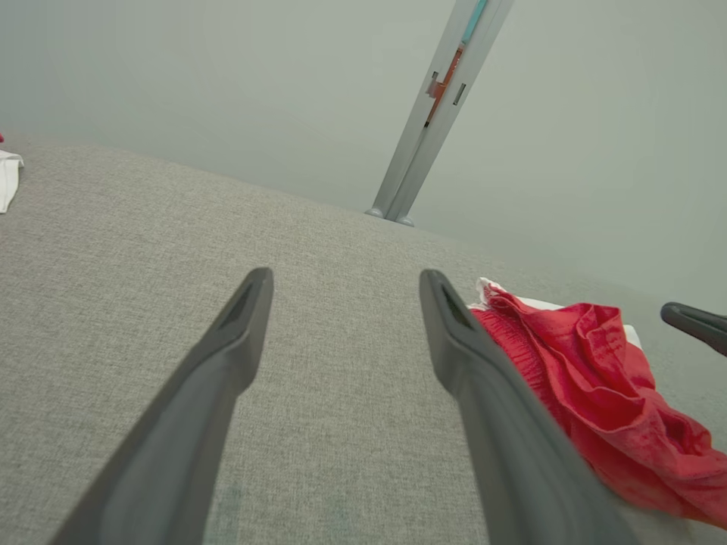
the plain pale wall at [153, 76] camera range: 56.0 cm
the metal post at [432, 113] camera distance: 64.1 cm
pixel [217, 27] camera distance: 52.8 cm
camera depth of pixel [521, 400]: 6.8 cm
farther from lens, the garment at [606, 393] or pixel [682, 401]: pixel [682, 401]
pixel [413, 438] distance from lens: 20.9 cm
